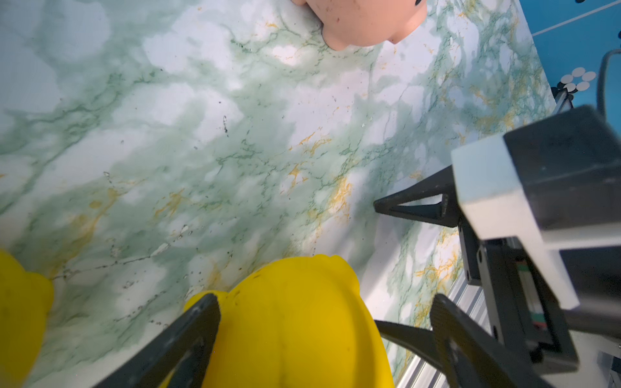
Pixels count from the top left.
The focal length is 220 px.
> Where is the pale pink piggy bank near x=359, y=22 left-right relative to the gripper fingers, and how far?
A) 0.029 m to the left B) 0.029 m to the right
B)
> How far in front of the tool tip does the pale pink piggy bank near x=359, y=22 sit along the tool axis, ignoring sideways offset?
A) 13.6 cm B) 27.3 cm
A)
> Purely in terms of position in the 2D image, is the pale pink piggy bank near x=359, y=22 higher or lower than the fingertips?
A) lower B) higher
B)
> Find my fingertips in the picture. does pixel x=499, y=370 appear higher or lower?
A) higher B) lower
B)
